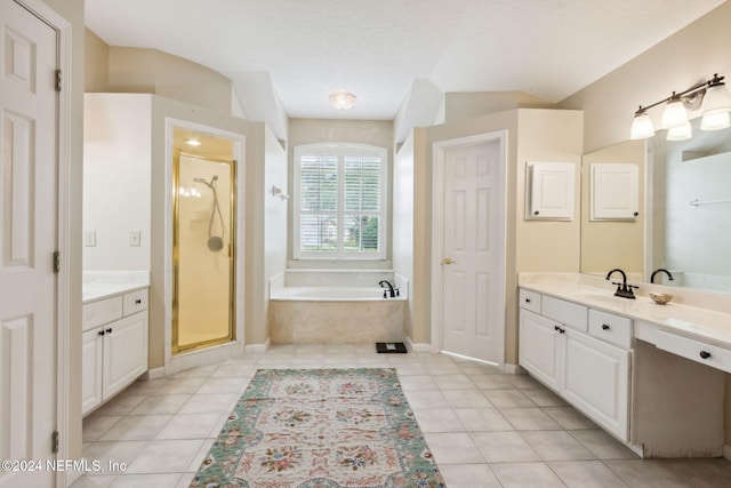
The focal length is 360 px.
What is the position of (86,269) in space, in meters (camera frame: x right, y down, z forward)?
(-2.14, 0.19, 2.77)

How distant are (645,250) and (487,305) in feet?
4.22

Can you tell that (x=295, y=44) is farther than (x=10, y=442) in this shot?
Yes

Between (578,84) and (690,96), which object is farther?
(578,84)

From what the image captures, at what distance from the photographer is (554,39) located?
267 centimetres

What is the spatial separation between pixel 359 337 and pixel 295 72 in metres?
2.85

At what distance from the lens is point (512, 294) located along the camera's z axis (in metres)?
3.12

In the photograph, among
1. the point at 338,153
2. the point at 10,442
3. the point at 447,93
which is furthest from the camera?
the point at 338,153

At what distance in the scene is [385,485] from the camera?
1.69 metres

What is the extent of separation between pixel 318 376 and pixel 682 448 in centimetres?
234

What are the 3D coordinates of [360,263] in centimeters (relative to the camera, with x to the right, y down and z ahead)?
(-8, 29, 531)

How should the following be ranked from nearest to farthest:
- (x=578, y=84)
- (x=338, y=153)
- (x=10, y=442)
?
(x=10, y=442), (x=578, y=84), (x=338, y=153)

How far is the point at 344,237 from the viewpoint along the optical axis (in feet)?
17.6

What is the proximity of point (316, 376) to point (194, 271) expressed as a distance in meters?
1.46

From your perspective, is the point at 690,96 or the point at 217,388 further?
the point at 217,388

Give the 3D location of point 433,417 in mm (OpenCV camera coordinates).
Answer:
(439, 1120, 2326)

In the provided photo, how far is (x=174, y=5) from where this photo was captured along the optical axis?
2527 mm

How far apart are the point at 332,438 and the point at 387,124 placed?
436 cm

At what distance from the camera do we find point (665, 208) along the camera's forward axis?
2.31 m

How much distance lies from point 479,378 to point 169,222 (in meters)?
2.86

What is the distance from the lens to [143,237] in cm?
282

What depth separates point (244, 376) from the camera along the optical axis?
2.98m

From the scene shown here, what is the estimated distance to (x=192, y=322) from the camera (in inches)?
128
